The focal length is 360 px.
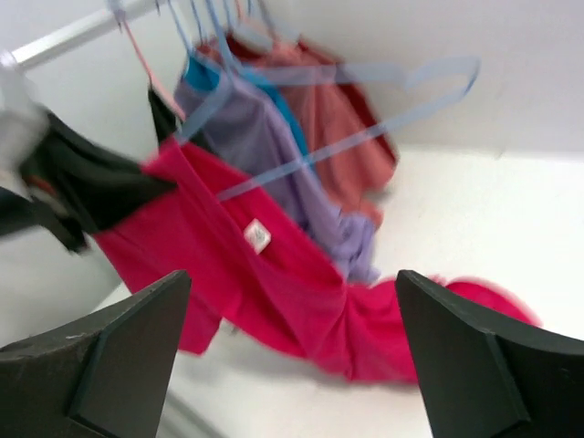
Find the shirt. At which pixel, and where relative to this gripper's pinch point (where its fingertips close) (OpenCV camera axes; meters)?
(274, 292), offset (-0.022, 0.053, 0.238)

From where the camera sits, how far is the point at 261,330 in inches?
16.46

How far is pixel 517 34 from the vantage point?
57.8 cm

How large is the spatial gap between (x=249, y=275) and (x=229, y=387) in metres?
0.25

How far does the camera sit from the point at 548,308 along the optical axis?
472 millimetres

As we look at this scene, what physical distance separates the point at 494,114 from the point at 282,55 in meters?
0.42

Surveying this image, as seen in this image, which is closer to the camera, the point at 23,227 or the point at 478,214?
the point at 23,227

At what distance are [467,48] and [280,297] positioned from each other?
56.1cm

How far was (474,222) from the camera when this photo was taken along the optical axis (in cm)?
62.0

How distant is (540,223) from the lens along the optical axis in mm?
575

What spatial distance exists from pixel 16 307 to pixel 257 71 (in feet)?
2.35

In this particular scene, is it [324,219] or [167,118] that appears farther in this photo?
[167,118]

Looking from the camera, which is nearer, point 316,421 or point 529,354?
point 529,354

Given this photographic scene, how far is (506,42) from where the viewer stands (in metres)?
0.59

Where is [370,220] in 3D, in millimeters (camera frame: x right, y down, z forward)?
(130, -2, 639)

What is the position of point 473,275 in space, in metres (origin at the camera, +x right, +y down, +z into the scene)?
(0.270, 0.082, 0.545)

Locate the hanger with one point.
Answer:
(372,74)

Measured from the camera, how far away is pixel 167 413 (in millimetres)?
550

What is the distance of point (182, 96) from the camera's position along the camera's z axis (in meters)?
0.74
